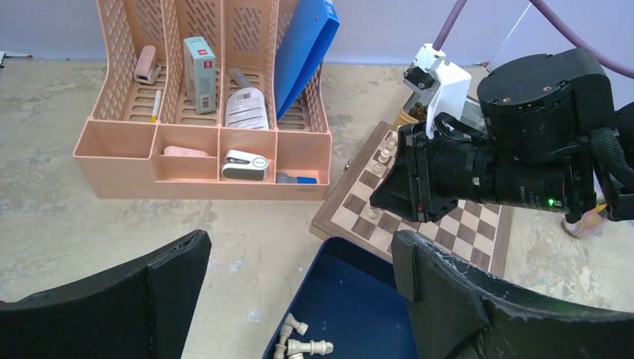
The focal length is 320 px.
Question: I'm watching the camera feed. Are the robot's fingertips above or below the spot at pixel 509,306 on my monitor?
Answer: above

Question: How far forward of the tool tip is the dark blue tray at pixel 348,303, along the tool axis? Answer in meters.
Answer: about 0.087 m

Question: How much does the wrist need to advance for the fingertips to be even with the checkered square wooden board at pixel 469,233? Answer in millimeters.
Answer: about 203 mm

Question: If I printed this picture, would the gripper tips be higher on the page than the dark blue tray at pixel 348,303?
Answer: yes

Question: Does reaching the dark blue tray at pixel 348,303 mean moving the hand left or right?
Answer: right

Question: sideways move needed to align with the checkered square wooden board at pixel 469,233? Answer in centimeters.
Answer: right 24.5 cm

